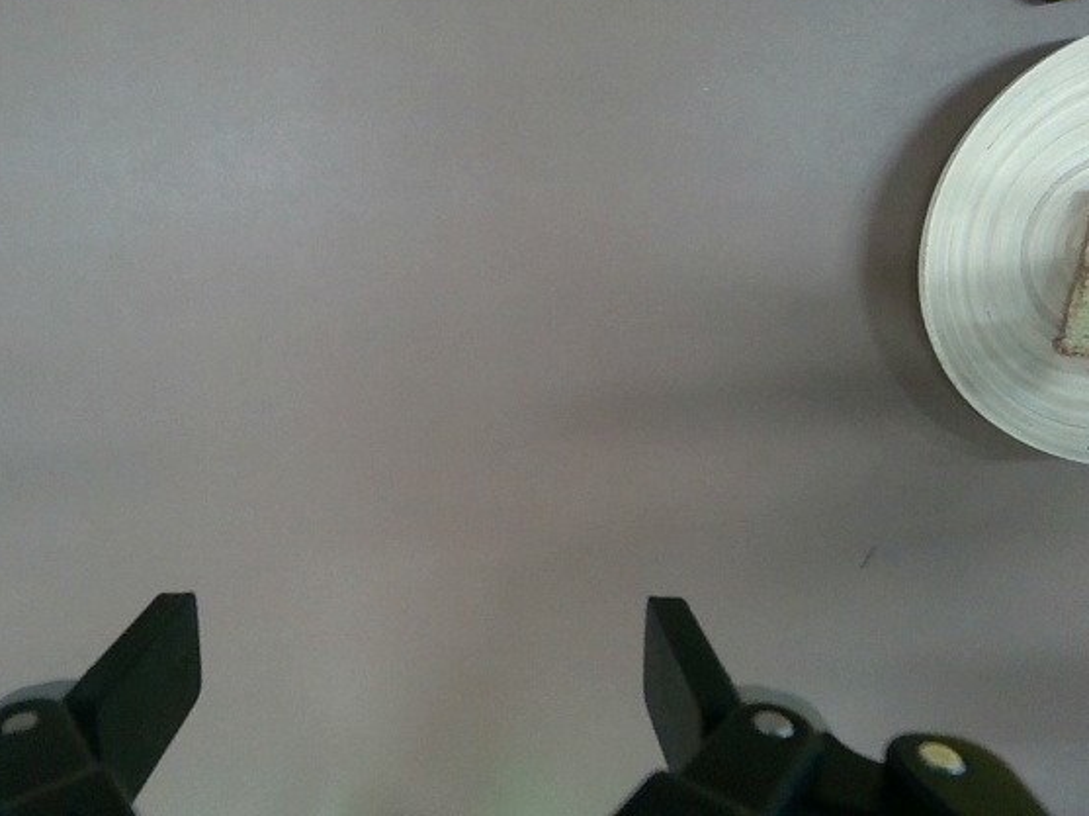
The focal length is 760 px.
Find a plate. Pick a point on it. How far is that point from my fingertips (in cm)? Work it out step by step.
Where the fingertips would meet: at (422, 641), depth: about 16.4 cm
Plate: at (1007, 210), depth: about 50.9 cm
Forward = object depth - fingertip depth = 50.9 - 16.4 = 34.5 cm
Right of the fingertips: about 37.5 cm
Down from the fingertips: about -16.0 cm
Straight-line distance = sqrt(forward^2 + right^2 + down^2) = sqrt(34.5^2 + 37.5^2 + (-16.0)^2) = 53.4 cm
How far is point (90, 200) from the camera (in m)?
0.554
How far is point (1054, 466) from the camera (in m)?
0.573
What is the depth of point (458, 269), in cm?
55.6
